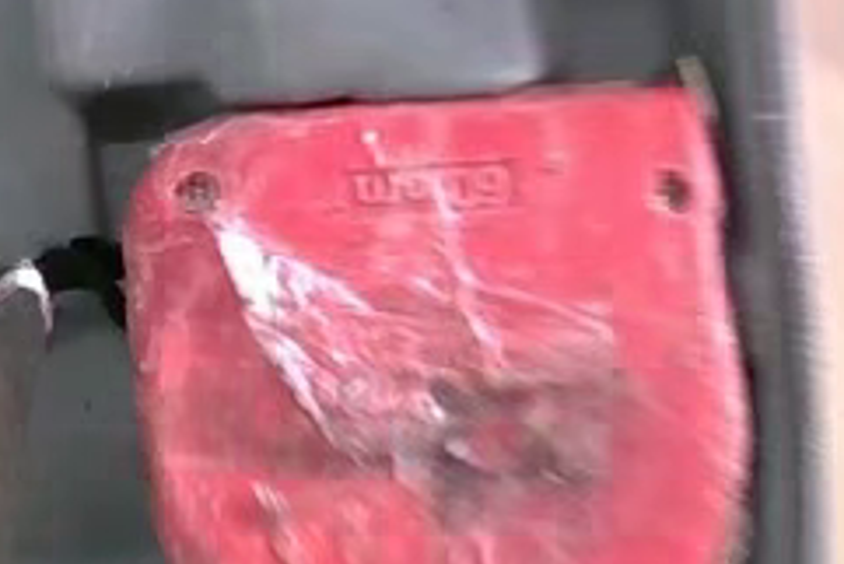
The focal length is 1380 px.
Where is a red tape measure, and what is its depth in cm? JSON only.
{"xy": [446, 394], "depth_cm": 12.5}
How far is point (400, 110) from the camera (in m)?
0.130
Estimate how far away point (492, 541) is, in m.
0.121
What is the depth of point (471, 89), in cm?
13.3
